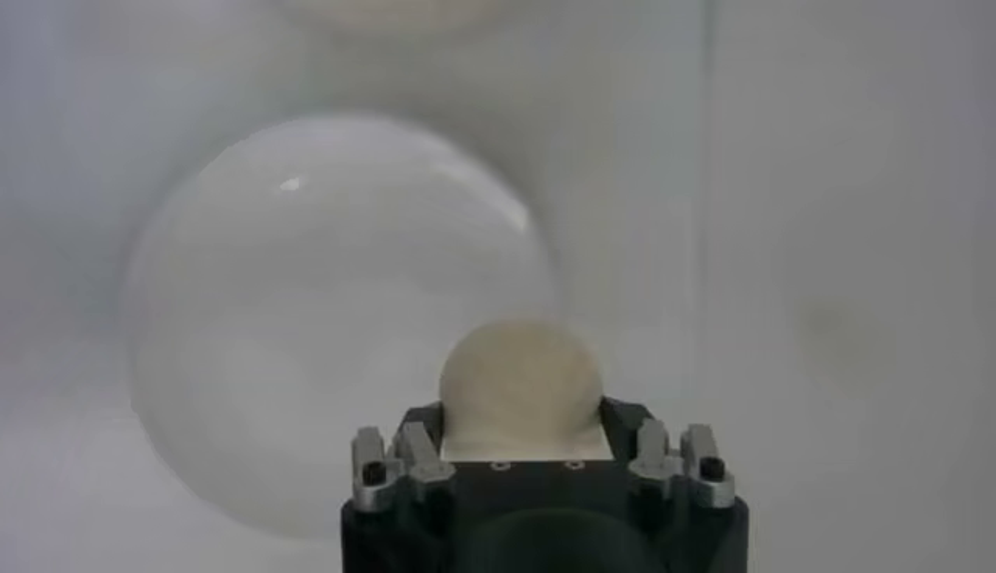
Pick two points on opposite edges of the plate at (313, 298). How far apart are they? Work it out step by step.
Real size ≈ 30.9 cm
Edges: (162, 455), (465, 154)
Size in pixels = √((465 - 162)² + (455 - 154)²) = 427 px
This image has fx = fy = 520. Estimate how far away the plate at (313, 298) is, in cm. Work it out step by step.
Distance = focal length · real size / size in pixels = 520 · 30.9 / 427 = 37.6 cm
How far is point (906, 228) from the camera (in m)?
0.57
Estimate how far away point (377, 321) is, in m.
0.40
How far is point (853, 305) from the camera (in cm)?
55.2
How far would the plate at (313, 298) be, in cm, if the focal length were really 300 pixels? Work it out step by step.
Distance = focal length · real size / size in pixels = 300 · 30.9 / 427 = 21.7 cm
